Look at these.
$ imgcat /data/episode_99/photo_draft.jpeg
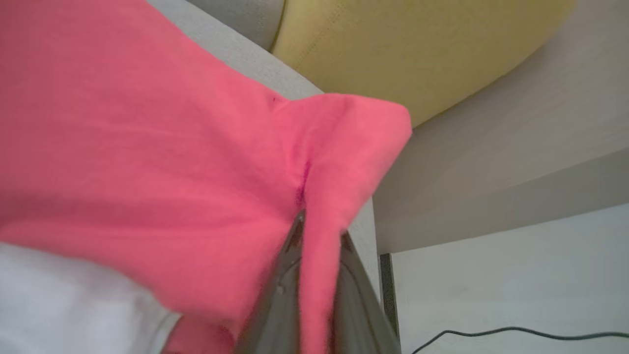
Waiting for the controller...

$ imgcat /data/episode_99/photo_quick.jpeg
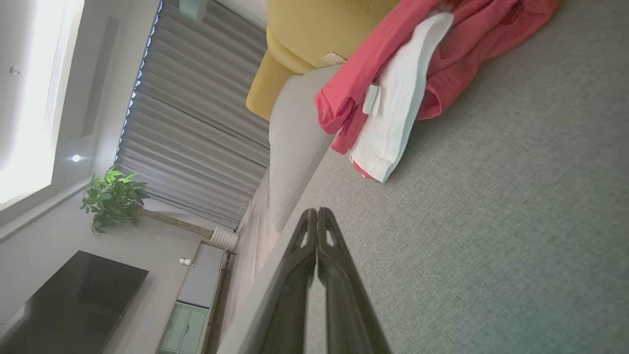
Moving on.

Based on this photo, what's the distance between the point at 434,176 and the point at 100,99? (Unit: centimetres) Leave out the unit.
433.1
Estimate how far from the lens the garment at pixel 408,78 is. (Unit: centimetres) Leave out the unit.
17.3
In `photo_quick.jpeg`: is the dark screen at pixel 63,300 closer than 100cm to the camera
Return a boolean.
false
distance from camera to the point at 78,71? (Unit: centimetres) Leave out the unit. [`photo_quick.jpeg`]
252.2
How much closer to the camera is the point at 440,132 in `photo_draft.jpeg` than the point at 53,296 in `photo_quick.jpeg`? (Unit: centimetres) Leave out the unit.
150.0
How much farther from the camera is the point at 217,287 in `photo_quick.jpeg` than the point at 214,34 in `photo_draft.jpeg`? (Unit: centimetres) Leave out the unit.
236.7
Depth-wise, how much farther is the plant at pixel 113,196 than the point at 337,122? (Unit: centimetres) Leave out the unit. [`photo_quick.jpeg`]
269.6
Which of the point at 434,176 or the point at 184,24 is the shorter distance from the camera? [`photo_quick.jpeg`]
point at 434,176
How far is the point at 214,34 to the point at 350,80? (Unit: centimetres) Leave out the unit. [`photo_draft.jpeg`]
21.5
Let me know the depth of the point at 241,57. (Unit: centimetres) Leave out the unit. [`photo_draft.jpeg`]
27.2
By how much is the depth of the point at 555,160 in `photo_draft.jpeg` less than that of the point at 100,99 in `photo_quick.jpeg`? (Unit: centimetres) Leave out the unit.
277.1
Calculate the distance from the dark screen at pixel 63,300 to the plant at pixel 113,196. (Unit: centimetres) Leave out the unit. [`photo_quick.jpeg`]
134.8
